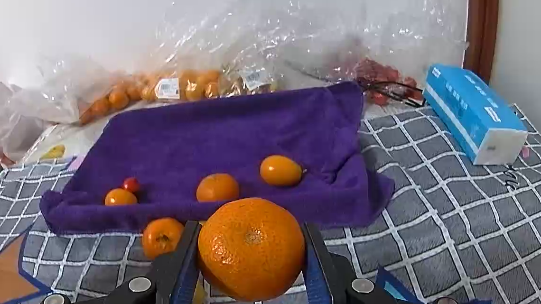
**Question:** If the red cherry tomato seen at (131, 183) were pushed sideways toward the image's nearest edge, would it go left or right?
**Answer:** left

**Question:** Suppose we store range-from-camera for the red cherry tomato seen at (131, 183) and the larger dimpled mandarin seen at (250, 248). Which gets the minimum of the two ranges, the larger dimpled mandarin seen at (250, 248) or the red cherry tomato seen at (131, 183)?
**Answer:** the larger dimpled mandarin

